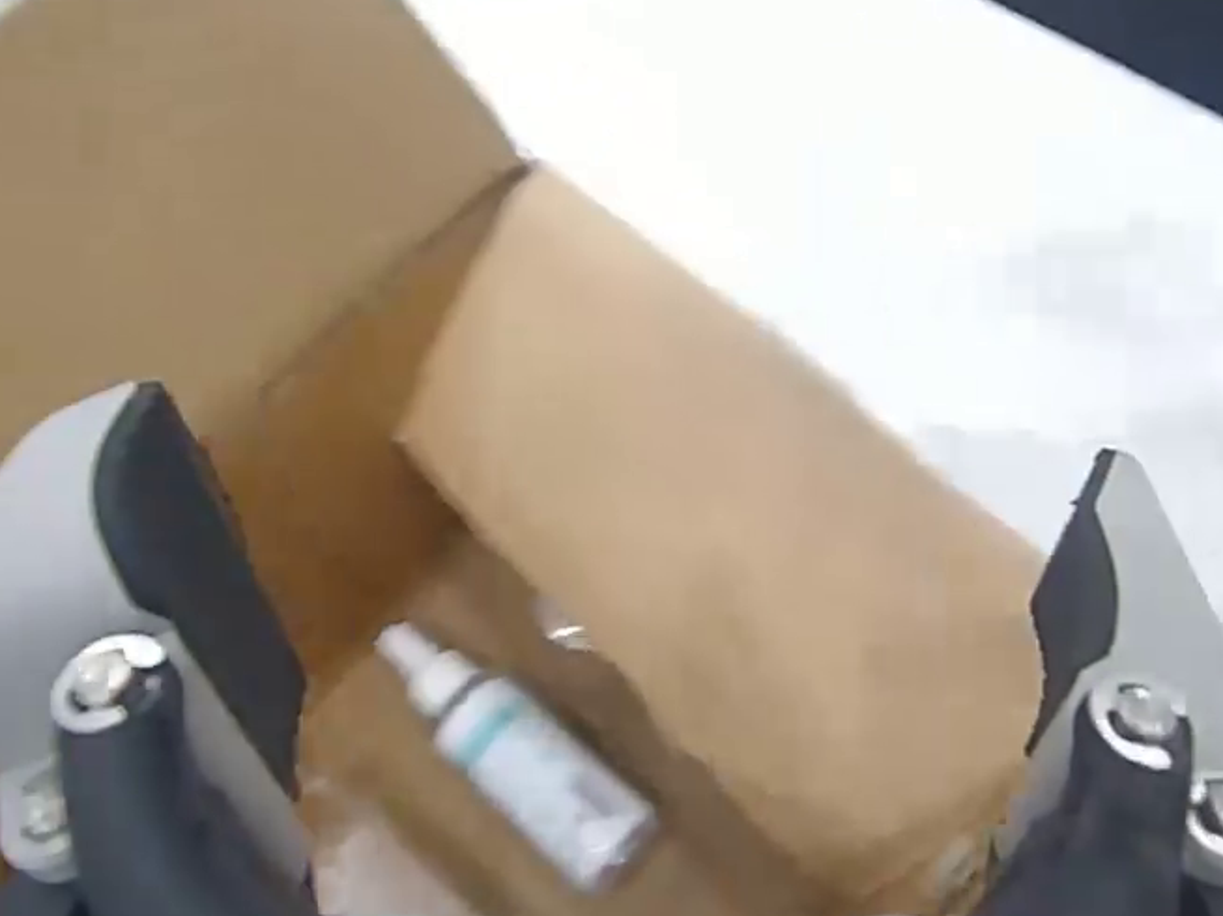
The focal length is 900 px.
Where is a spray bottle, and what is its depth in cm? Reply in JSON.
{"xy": [530, 756], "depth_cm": 34.9}
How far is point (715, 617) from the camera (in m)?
0.28
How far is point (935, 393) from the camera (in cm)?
41.7
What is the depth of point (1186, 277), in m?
0.42
